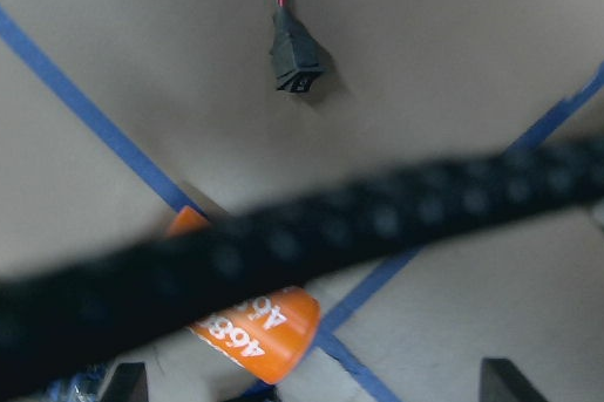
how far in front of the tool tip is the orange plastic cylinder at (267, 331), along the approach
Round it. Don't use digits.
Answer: Eight centimetres.
